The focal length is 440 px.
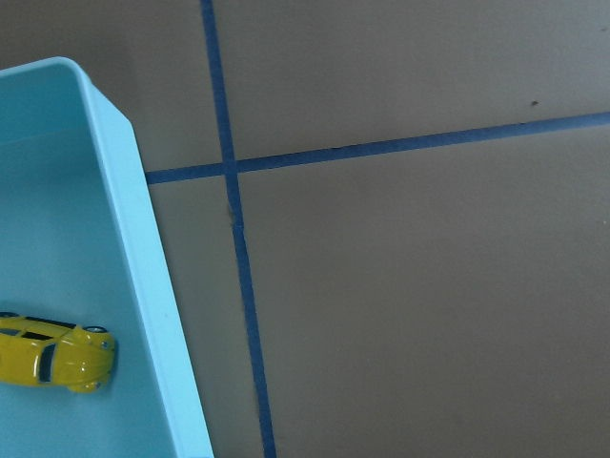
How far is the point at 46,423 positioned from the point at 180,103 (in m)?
0.283

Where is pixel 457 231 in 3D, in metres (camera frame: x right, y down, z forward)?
(0.128, 0.003, 0.373)

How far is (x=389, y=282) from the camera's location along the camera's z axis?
1.218 feet

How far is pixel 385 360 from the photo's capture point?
372 mm

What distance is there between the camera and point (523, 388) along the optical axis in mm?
378

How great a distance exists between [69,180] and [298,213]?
0.187 m

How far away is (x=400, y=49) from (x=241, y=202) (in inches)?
7.27

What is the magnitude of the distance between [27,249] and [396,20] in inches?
13.99

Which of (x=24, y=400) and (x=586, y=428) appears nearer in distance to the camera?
(x=24, y=400)

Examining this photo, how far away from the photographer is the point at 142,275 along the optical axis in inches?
11.57

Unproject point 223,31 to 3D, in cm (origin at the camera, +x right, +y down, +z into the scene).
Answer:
(-6.8, -16.0, 36.1)

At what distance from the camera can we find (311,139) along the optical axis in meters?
0.366

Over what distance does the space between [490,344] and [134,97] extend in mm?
362

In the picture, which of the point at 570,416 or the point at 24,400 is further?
the point at 570,416

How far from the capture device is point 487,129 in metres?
0.373

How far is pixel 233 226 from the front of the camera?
36.5 centimetres

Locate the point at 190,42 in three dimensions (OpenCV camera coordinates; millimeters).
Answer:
(-95, -151, 360)

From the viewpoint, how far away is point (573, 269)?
0.378m

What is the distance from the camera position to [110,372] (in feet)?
1.169

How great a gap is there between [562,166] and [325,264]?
220 millimetres
